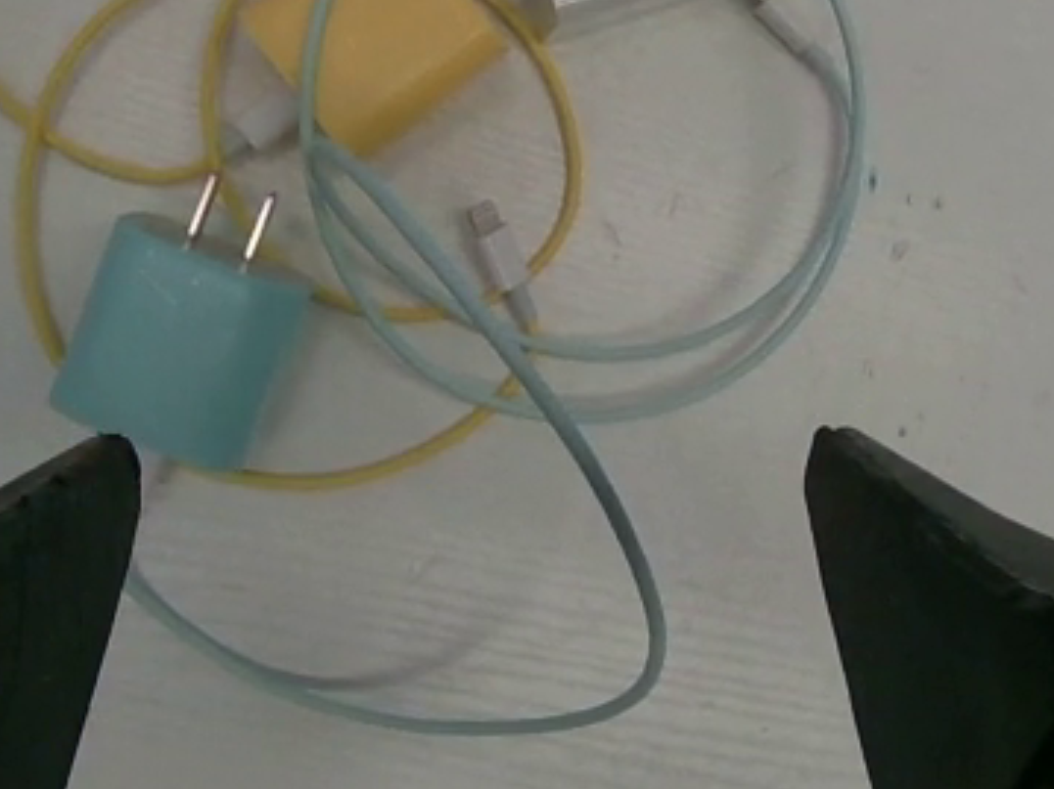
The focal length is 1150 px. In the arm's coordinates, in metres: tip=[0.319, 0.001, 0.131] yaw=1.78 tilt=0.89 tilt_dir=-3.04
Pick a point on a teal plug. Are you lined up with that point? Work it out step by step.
Teal plug: at (189, 329)
Going straight down, the gripper lands at: (425, 386)
Gap right in the picture: about -0.049 m
Gap up in the picture: about 0.014 m
Picture right, in the arm's axes = (cos(yaw), sin(yaw)) = (cos(1.78), sin(1.78)) = (-0.208, 0.978)
Picture up, in the arm's axes = (-sin(yaw), cos(yaw)) = (-0.978, -0.208)
Move = gap right * picture right + gap up * picture up = -0.049 * (-0.208, 0.978) + 0.014 * (-0.978, -0.208) = (-0.003, -0.051) m
Target = tip + move = (0.319, 0.001) + (-0.003, -0.051) = (0.316, -0.050) m
Distance to move = sqrt((-0.003)^2 + (-0.051)^2) = 0.051 m
Lined up (within 0.02 m)? 0.051 >= 0.02, so no
